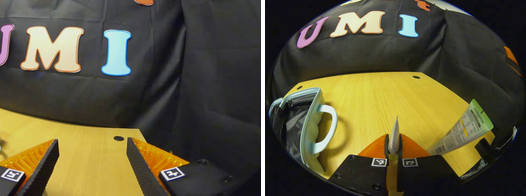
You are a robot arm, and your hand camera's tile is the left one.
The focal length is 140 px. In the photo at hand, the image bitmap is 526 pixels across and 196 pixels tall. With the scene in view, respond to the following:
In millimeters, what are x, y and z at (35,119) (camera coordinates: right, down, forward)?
(-560, 170, 689)

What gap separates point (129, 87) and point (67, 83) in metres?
0.375

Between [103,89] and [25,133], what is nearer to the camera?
[25,133]

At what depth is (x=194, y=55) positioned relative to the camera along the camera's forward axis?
2.674 ft

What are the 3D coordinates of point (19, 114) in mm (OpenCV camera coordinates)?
(-691, 151, 665)

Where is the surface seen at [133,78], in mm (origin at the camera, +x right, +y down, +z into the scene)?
(24, -130, 832)

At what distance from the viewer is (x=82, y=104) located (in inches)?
31.10

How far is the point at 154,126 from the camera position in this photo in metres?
0.967

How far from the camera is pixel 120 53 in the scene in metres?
0.790

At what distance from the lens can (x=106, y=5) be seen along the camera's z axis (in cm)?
71.1

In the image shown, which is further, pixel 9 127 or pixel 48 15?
pixel 48 15

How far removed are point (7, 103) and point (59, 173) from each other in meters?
0.690

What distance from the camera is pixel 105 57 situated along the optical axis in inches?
30.55

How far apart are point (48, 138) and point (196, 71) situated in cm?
94.7

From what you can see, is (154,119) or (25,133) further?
(154,119)

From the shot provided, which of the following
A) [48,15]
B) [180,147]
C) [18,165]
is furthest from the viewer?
[180,147]

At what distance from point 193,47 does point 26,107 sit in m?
1.187

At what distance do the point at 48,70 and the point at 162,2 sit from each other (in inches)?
38.64

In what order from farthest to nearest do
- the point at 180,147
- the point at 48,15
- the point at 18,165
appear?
the point at 180,147 > the point at 48,15 > the point at 18,165

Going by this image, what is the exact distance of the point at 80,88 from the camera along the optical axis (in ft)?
2.515

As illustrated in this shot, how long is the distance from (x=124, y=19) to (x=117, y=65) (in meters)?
0.352

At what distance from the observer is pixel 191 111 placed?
84.3 centimetres

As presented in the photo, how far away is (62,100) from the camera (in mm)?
753
